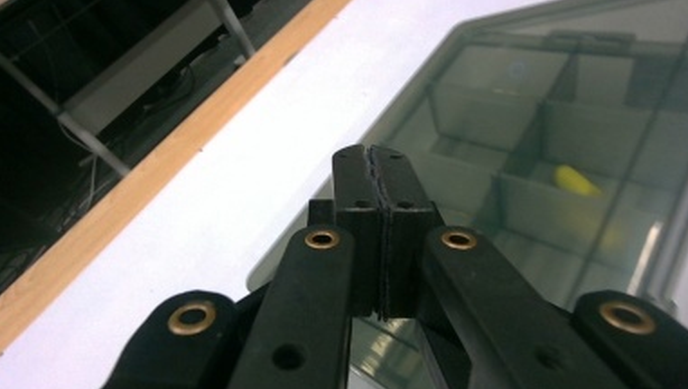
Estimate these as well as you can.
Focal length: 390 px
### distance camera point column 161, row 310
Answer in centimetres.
6.2

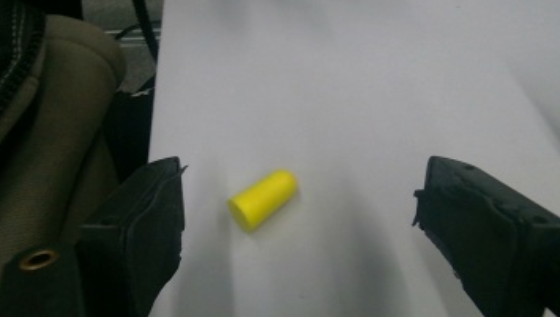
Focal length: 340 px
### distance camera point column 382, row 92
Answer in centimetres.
15.6

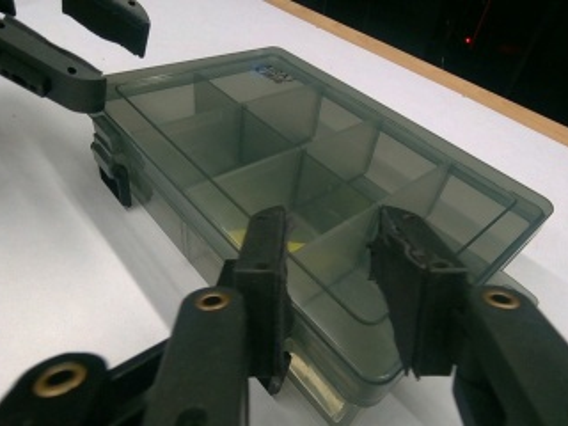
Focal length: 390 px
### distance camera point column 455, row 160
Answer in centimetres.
19.3

